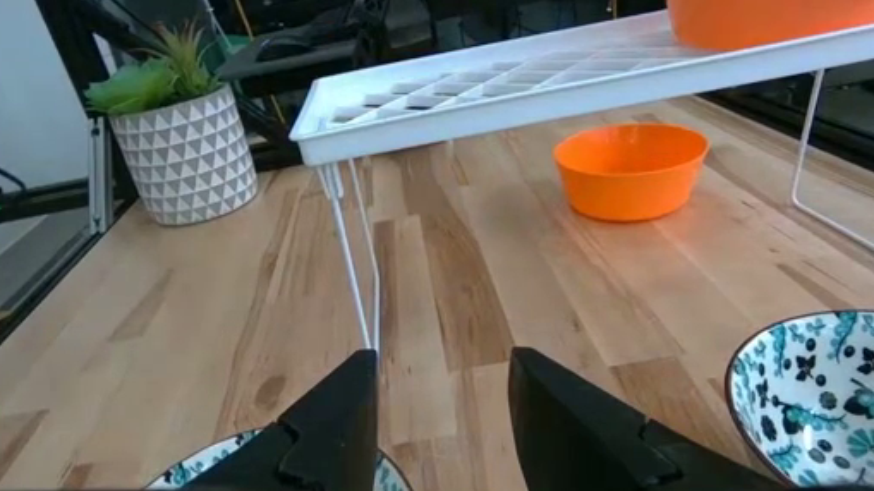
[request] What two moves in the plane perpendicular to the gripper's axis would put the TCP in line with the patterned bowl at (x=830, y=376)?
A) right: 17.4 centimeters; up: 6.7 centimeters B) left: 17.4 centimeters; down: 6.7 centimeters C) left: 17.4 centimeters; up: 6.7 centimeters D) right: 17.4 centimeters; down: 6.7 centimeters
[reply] D)
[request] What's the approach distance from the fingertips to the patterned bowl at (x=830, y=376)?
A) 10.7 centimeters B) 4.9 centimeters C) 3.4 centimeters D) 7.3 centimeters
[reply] A)
